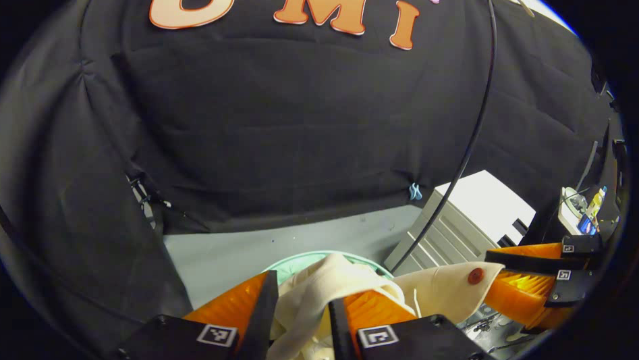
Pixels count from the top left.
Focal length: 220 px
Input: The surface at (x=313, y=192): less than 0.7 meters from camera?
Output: No.
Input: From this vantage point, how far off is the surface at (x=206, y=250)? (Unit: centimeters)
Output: 91.1 centimeters.
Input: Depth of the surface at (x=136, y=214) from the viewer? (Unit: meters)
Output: 0.537 meters.
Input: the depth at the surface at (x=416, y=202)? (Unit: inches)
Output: 60.2 inches.
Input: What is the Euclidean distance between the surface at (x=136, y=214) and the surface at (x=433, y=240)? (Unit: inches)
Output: 42.4 inches.
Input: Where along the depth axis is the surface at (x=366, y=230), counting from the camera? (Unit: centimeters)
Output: 124.7 centimeters.
